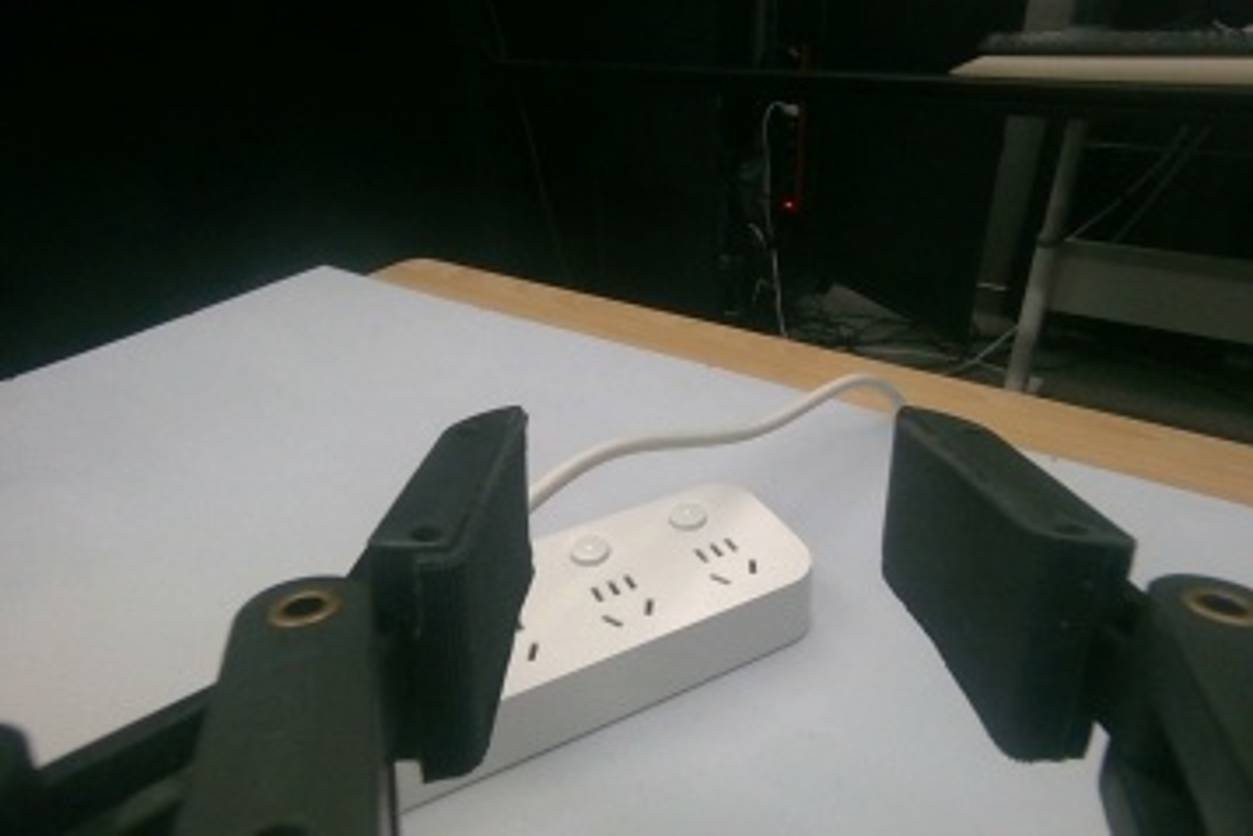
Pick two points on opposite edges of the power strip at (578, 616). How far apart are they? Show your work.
Actual span ≈ 7.0 cm
Edge pixels: (546, 541), (621, 714)
Apparent span = √((621 − 546)² + (714 − 541)²) = 189 px
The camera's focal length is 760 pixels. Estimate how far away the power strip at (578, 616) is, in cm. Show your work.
Distance from the camera = focal length × actual span / apparent span = 760 × 7.0 / 189 = 28.1 cm
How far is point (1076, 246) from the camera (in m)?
1.605
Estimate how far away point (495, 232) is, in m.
1.562
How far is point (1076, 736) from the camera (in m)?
0.074
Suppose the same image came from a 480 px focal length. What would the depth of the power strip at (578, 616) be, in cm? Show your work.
Distance from the camera = focal length × actual span / apparent span = 480 × 7.0 / 189 = 17.8 cm
